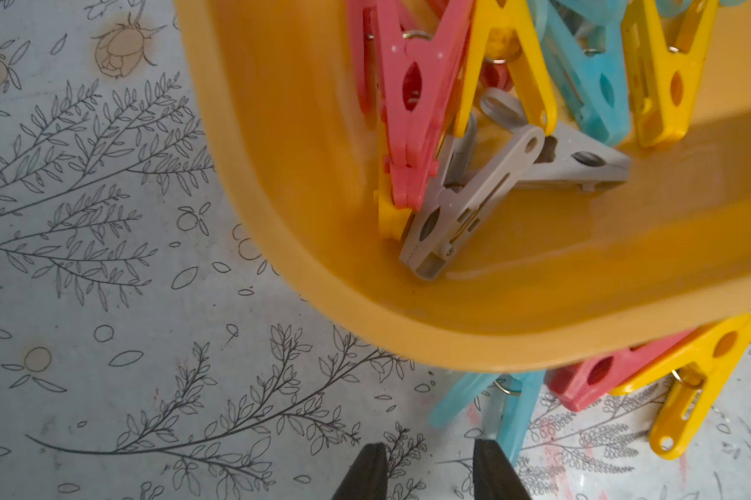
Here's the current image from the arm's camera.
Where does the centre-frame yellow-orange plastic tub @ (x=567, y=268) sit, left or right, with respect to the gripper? right
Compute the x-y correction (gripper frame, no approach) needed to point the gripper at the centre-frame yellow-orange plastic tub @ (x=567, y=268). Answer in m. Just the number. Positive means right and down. (0.049, -0.039)
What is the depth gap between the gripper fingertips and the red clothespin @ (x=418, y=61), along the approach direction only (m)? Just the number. 0.046
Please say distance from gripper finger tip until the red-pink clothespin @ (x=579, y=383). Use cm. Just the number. 5.4
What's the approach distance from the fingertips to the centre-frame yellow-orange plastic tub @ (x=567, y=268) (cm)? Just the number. 3.6
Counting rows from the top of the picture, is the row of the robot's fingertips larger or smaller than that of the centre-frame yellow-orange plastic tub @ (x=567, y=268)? larger
